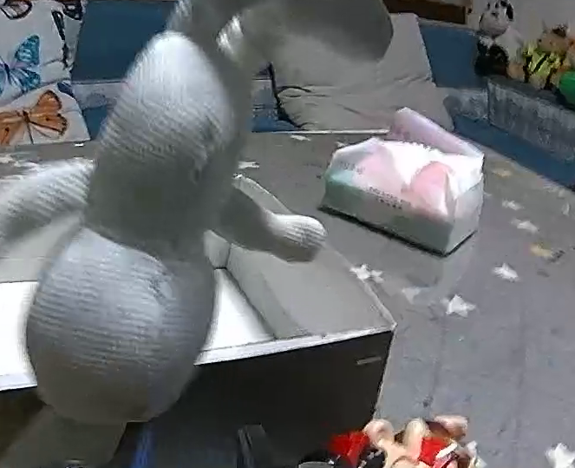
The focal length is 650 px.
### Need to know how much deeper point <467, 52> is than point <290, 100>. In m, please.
I'd say 0.44 m.

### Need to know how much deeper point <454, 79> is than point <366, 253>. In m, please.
I'd say 1.97 m.

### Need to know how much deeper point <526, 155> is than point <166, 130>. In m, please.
I'd say 1.99 m.

